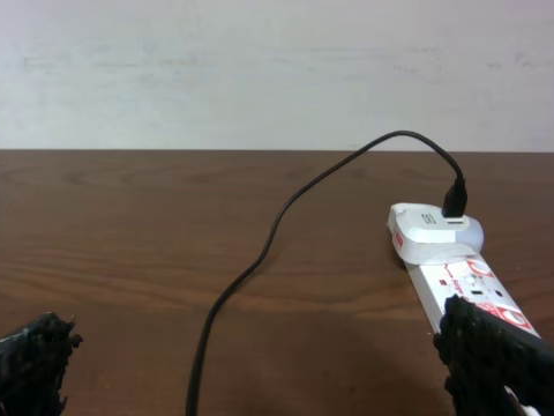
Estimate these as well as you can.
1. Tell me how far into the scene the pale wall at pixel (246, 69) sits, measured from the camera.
55.4 cm
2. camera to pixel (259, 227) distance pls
42.8 cm
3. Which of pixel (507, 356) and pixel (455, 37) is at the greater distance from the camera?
Pixel (455, 37)
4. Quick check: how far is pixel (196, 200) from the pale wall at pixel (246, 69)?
21.8 cm
